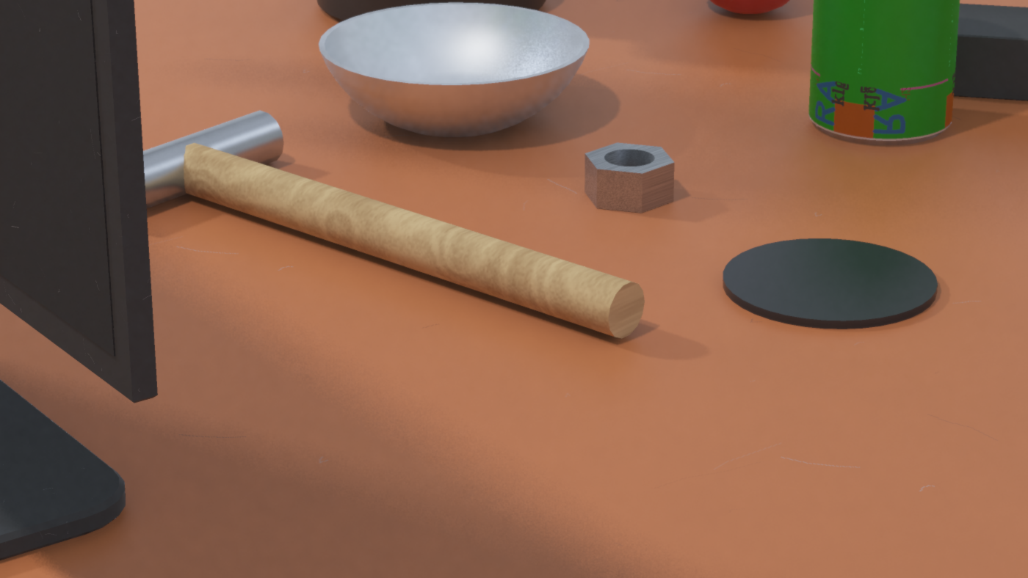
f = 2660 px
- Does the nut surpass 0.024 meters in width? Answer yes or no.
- yes
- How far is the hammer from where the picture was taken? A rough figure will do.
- Depth: 1.2 meters.
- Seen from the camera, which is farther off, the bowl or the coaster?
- I think the bowl.
